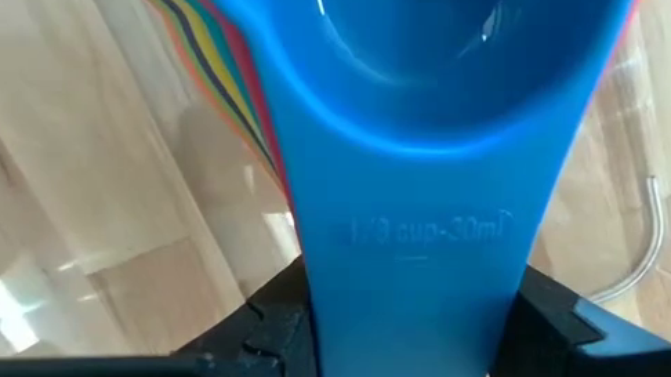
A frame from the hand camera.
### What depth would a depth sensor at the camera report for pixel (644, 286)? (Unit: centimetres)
16.1

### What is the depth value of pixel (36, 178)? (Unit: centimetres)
14.5

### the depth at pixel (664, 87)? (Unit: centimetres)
14.1

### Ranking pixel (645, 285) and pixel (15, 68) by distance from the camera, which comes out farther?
pixel (645, 285)

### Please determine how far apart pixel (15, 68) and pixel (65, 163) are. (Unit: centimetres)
3.1

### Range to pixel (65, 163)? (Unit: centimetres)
14.4

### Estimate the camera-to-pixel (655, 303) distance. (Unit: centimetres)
16.3

